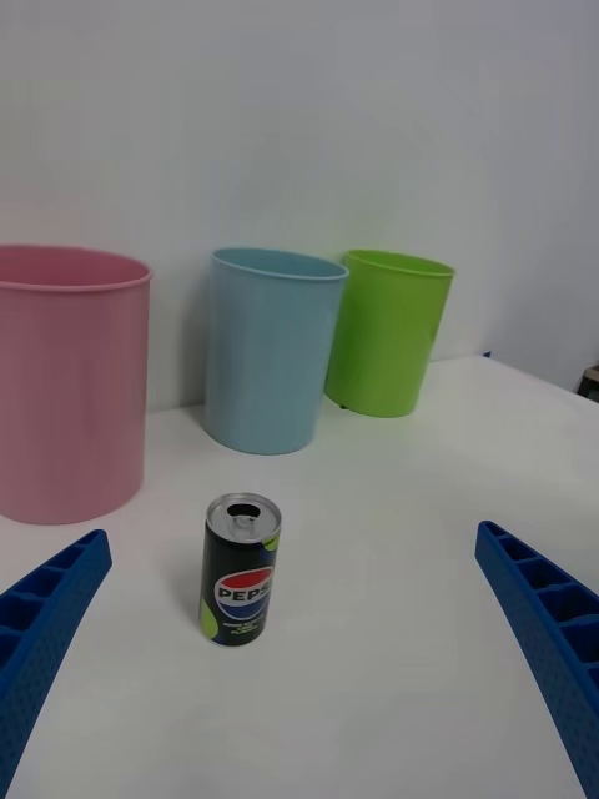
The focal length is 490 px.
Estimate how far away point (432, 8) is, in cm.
66.5
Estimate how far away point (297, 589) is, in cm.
41.2
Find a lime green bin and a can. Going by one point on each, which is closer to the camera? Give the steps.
Lime green bin: at (387, 326), depth ≈ 68.6 cm
Can: at (242, 542), depth ≈ 31.6 cm
Compare the depths: 31.6 < 68.6
Closer to the camera: can
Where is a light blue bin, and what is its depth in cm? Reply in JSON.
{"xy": [271, 331], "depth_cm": 53.3}
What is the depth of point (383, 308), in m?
0.678
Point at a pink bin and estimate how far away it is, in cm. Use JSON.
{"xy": [74, 347], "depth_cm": 38.0}
